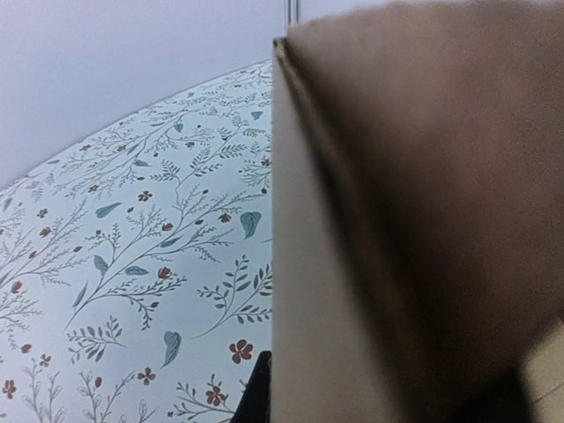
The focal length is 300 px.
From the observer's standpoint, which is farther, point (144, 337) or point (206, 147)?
point (206, 147)

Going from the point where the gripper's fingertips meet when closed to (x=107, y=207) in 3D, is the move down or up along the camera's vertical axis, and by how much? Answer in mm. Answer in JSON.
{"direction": "up", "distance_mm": 52}

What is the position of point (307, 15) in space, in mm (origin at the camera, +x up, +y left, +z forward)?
(469, -70, 633)

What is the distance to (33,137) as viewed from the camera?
34.7cm

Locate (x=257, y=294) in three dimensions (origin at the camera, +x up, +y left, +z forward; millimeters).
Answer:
(-66, 16, 219)

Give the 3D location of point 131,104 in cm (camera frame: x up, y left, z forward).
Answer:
(18.0, 26.0, 46.5)

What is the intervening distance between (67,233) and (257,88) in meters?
0.406

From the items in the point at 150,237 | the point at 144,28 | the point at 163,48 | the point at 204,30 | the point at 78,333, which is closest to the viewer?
the point at 78,333

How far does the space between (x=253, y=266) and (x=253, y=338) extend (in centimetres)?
6.2

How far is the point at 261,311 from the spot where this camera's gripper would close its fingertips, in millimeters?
118

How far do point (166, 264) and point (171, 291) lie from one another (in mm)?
27

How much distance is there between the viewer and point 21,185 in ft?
1.082

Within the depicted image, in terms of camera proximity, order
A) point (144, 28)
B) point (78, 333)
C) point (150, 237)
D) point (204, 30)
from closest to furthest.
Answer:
point (78, 333), point (150, 237), point (144, 28), point (204, 30)

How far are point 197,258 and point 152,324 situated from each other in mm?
69

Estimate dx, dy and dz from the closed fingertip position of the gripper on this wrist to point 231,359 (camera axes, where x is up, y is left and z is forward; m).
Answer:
(-0.049, 0.032, 0.088)

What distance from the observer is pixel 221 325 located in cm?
19.9

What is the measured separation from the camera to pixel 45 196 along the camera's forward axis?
31.0 centimetres

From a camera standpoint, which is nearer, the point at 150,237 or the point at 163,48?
the point at 150,237

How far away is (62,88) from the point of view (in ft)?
1.156

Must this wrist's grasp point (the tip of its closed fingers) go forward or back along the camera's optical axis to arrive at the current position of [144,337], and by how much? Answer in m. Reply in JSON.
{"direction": "forward", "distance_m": 0.097}

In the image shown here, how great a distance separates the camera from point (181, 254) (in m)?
0.247

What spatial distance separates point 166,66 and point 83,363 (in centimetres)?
49.4

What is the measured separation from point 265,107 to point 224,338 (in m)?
0.366

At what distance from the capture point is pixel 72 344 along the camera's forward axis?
0.178m

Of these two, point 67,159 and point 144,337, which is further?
point 67,159

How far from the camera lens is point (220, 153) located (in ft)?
1.186

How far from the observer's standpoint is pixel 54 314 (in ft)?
0.637
